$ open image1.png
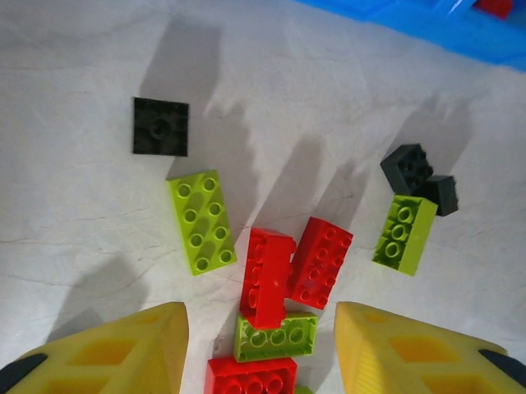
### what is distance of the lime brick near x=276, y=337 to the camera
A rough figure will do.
Close to 25 centimetres.

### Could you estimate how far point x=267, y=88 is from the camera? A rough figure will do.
That's 23 centimetres.

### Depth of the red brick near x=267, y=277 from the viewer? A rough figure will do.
It's about 21 centimetres away.

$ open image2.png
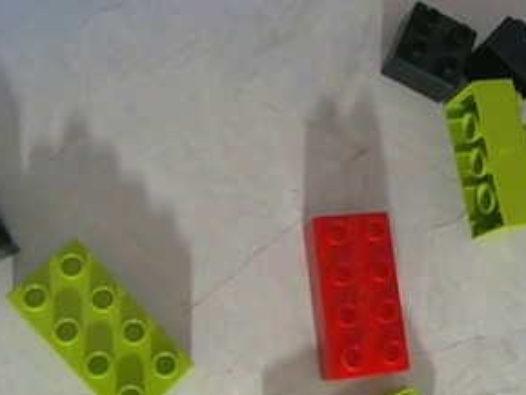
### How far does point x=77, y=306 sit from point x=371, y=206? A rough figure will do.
About 13 centimetres apart.

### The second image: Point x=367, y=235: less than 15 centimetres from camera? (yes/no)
no

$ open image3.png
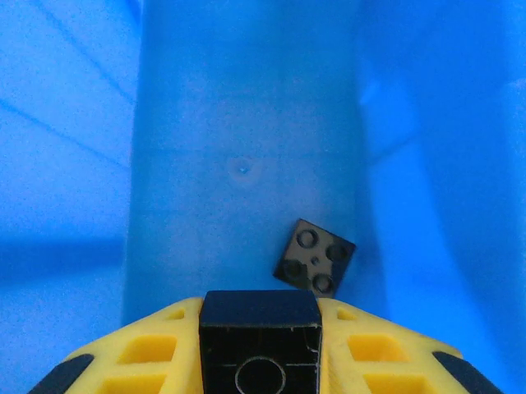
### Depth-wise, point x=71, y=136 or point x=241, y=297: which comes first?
The closer one is point x=241, y=297.

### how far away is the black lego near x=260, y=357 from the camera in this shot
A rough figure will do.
Maybe 8 centimetres.

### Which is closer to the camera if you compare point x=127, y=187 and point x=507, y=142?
It's point x=507, y=142.

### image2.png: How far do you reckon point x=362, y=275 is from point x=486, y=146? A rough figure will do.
Approximately 7 centimetres.

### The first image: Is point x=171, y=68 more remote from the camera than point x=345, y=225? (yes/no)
no

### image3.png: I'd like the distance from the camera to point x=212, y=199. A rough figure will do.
18 centimetres.

